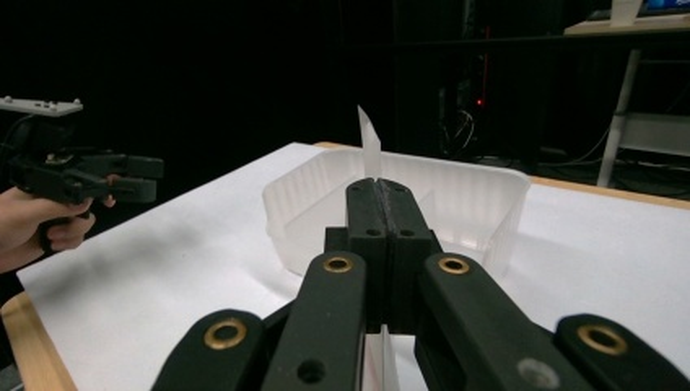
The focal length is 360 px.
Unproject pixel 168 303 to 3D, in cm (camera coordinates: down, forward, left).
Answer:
(11.3, 36.6, 18.3)

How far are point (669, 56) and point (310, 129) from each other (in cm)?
139.8

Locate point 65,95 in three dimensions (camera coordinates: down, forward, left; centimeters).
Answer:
(-23.5, 82.6, 65.6)

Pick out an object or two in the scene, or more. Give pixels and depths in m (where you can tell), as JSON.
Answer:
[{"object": "bag", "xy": [370, 144]}, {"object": "container", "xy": [480, 196], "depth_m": 0.347}]

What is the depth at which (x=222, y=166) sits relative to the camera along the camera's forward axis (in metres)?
1.21

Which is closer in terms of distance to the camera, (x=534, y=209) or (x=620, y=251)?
(x=620, y=251)

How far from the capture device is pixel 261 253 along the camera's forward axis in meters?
0.42

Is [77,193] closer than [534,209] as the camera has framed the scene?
Yes

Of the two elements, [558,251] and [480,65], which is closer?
[558,251]

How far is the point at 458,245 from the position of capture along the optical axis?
381 millimetres

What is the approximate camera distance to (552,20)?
135.4cm

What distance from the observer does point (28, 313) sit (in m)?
0.41

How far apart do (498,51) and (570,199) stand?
80.8cm

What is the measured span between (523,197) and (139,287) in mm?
406

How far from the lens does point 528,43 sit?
39.66 inches

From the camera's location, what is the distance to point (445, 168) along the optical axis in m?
0.36

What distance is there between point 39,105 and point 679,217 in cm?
66.7

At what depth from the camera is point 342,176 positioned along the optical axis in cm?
44.0
